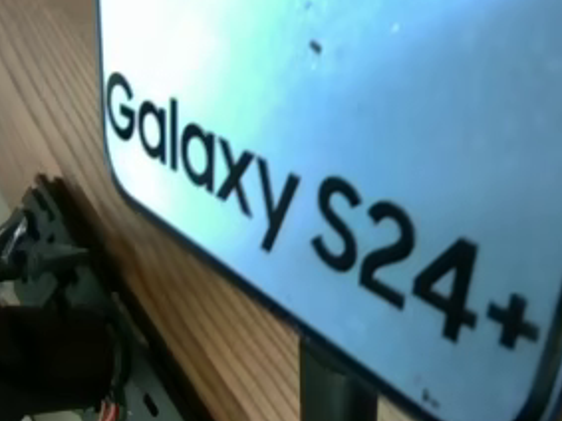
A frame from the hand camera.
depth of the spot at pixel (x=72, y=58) 0.515 meters
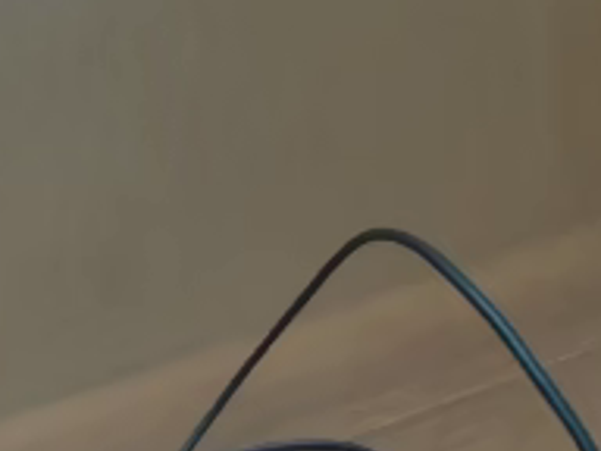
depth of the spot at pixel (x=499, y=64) 0.675 meters
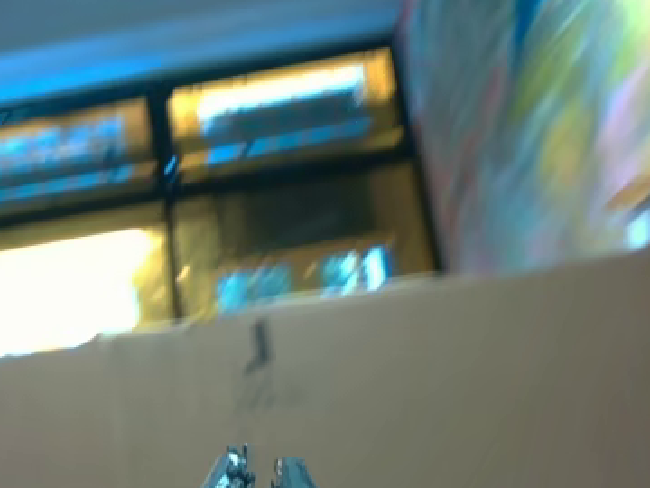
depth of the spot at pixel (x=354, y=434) 0.822 meters
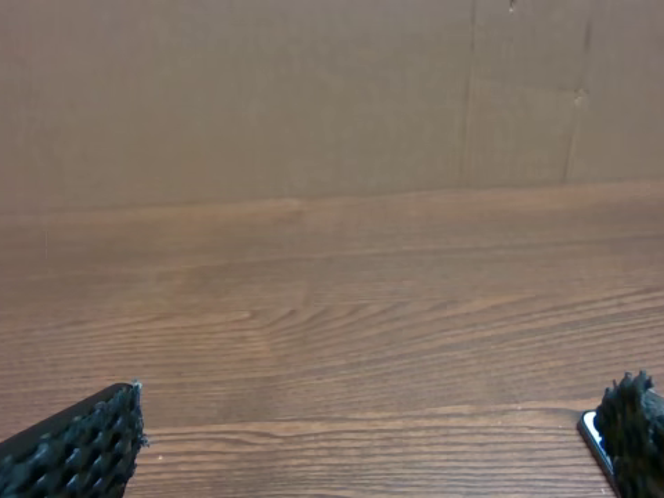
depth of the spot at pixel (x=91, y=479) 0.084 meters
